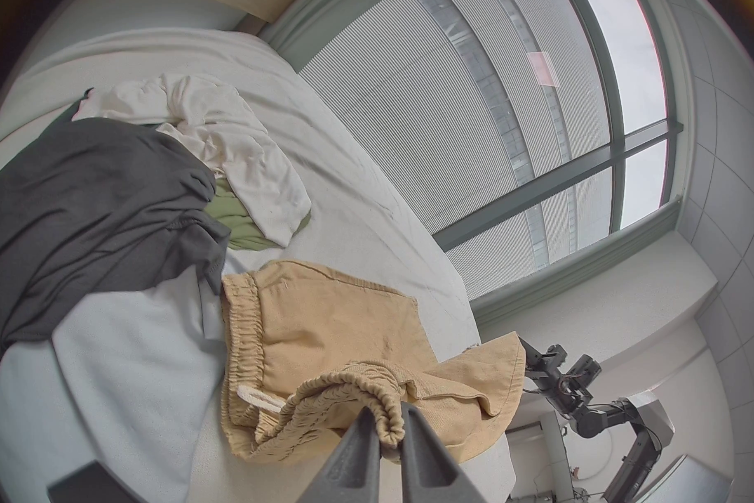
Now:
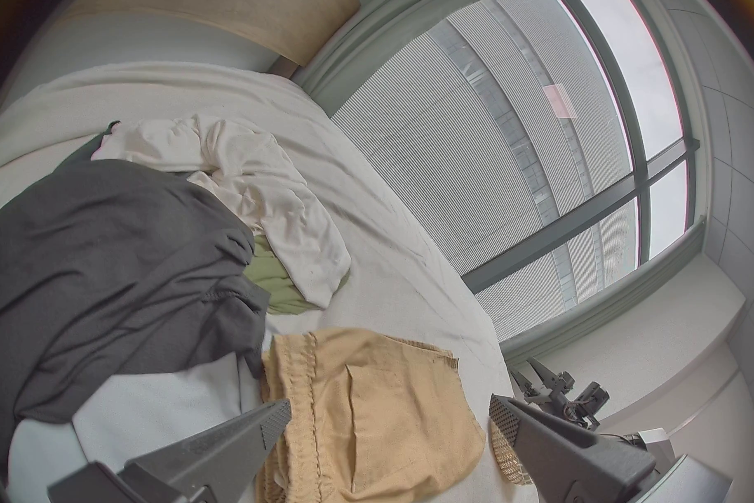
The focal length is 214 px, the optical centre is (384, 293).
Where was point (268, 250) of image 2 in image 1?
[229, 191]
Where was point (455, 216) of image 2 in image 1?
[427, 174]
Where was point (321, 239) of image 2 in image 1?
[281, 183]
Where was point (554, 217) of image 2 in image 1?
[529, 180]
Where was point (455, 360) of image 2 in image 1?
[416, 305]
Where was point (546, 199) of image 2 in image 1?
[524, 165]
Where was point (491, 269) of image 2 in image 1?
[462, 228]
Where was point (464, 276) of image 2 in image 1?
[435, 234]
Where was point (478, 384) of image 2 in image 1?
[444, 333]
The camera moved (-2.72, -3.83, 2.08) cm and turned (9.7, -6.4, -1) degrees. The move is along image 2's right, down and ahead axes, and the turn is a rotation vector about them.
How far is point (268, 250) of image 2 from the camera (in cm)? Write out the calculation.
In image 1: (229, 191)
Lens distortion: too large to triangulate
Depth by eye ≈ 22.0 cm
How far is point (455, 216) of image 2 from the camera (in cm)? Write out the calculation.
In image 1: (427, 174)
Lens distortion: too large to triangulate
Depth by eye ≈ 120.5 cm
